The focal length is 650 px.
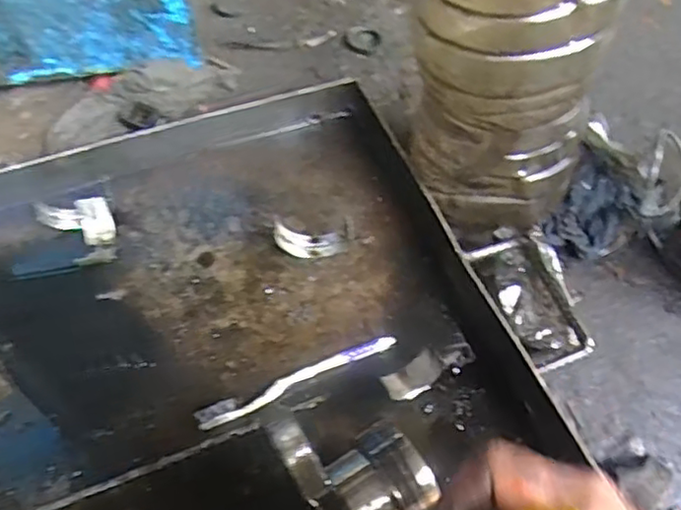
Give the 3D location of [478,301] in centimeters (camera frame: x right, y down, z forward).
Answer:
(12.0, 4.1, 56.0)

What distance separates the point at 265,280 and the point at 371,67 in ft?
1.114

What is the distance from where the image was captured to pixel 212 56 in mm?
828

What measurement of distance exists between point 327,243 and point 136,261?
0.598 feet

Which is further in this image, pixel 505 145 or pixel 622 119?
pixel 622 119

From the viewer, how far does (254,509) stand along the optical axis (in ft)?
1.646

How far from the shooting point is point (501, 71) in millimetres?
477

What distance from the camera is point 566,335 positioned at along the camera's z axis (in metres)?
0.568

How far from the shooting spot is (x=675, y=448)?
53.6 cm

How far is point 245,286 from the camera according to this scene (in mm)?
620

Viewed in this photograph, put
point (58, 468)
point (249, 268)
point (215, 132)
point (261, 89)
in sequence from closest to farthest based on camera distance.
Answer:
1. point (58, 468)
2. point (249, 268)
3. point (215, 132)
4. point (261, 89)

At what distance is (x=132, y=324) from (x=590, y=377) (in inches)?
16.42

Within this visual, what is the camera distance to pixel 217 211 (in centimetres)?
67.4

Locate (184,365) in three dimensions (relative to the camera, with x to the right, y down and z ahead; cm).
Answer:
(-13.6, 9.8, 57.5)

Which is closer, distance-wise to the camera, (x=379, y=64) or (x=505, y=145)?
(x=505, y=145)

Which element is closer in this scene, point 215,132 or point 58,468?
point 58,468

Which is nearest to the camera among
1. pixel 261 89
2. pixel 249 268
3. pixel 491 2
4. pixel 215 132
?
pixel 491 2

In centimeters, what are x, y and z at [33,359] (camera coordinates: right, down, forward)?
(-26.8, 9.2, 58.0)

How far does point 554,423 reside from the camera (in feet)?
1.639

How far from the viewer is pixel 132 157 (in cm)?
68.8

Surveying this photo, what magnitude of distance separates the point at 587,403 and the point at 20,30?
66.2 centimetres

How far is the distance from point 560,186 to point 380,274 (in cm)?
19.4

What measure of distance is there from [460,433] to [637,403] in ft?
0.536
